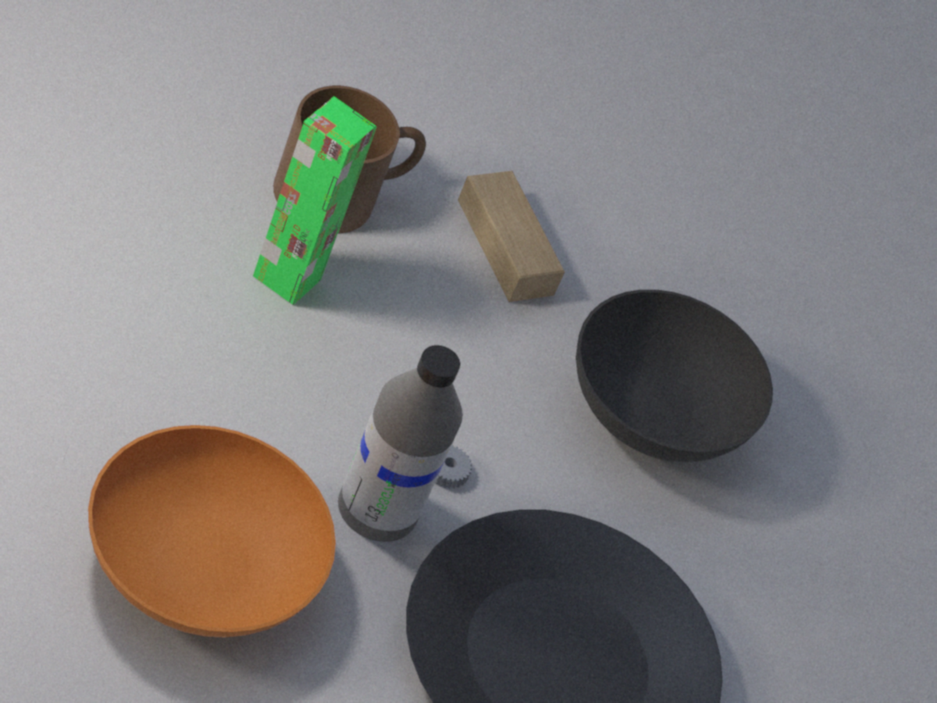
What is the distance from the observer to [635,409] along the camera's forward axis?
2301 mm

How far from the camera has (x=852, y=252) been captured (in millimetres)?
2501

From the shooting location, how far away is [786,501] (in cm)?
228.9

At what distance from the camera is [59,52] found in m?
2.38

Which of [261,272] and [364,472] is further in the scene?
[261,272]

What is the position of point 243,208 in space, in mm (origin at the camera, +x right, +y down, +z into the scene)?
(-190, -120, 2327)

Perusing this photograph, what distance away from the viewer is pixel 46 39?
238.9 cm

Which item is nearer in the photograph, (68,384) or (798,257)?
(68,384)

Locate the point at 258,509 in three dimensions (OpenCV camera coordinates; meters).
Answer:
(-0.162, 0.121, 2.118)

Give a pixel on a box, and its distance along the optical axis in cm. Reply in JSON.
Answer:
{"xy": [314, 199], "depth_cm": 218.8}

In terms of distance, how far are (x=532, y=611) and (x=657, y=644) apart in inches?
3.97

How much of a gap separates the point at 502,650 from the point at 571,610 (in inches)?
2.90

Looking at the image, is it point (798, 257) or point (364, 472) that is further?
point (798, 257)

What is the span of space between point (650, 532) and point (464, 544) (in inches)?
6.77

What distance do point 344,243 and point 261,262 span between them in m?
0.10

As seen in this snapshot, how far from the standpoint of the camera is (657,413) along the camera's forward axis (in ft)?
7.56

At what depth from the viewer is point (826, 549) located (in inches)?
89.28

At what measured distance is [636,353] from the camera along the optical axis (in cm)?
233.3

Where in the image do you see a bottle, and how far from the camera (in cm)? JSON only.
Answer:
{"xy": [403, 448], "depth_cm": 205.9}
